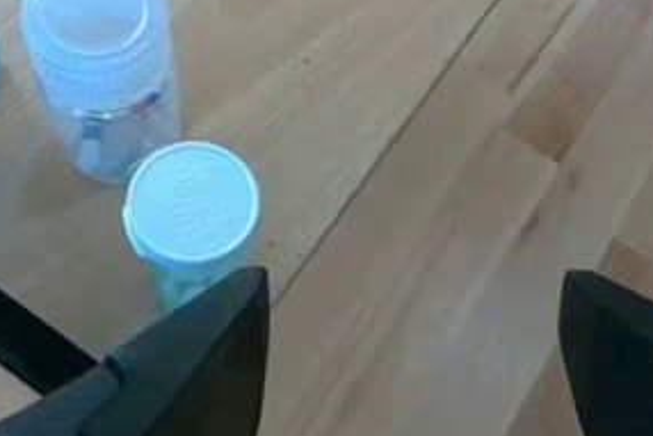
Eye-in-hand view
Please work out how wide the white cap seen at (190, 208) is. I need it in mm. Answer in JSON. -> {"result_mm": 26}
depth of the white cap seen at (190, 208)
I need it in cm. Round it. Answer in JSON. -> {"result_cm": 15}
